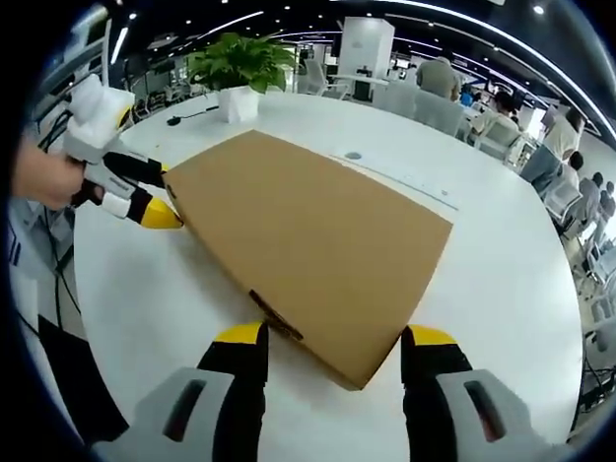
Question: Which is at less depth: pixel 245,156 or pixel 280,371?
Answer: pixel 280,371

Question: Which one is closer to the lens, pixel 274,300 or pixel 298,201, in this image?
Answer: pixel 274,300

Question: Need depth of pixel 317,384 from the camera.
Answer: about 14.9 cm

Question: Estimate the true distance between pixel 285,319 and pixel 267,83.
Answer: about 68.3 cm

